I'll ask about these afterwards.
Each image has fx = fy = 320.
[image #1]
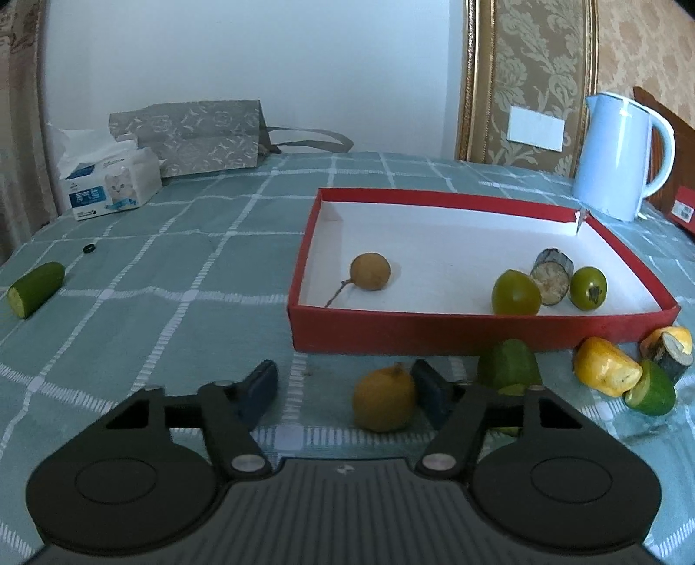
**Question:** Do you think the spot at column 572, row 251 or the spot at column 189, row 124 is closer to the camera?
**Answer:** The spot at column 572, row 251.

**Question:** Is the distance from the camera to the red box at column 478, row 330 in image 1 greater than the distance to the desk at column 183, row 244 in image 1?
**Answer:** No.

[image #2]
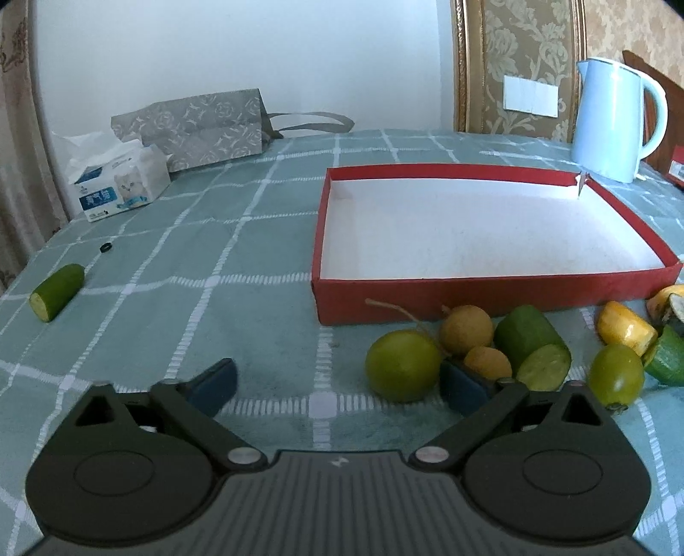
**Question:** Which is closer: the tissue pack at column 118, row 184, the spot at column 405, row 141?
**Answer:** The tissue pack at column 118, row 184.

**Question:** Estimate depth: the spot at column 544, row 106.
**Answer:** About 59.8cm.

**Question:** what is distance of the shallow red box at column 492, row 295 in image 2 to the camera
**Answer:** About 16.8cm.

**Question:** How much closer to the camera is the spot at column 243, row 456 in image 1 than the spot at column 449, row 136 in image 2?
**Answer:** 48.8cm.

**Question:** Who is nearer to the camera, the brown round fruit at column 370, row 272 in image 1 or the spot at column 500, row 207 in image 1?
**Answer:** The brown round fruit at column 370, row 272 in image 1.

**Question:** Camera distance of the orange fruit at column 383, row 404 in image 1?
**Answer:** About 12.4cm.

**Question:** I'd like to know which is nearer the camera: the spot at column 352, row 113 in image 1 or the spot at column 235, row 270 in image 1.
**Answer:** The spot at column 235, row 270 in image 1.

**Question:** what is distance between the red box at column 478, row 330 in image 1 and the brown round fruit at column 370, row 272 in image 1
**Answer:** About 8.2cm.

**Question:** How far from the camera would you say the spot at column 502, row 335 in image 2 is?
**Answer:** About 14.6cm.

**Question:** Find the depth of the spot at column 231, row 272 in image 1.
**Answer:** About 24.7cm.

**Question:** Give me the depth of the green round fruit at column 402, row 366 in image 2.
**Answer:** About 13.0cm.

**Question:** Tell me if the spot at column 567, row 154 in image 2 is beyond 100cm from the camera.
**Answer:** No.

